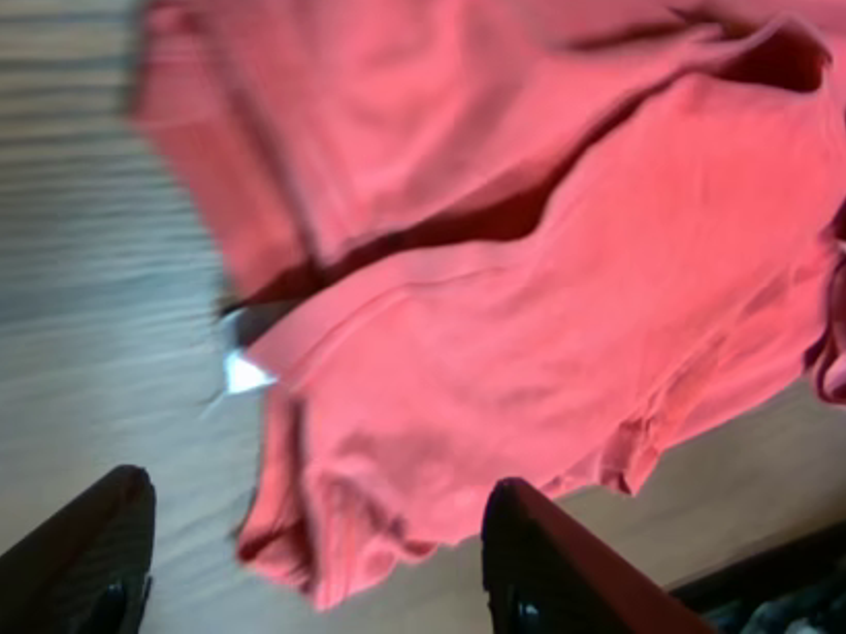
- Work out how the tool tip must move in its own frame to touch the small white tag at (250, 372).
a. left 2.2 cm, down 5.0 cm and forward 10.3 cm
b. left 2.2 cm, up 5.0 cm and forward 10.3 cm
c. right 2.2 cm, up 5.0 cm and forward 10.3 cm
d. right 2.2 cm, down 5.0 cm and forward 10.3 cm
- a. left 2.2 cm, down 5.0 cm and forward 10.3 cm
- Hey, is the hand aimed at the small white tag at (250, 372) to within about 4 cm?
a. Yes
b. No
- b. No
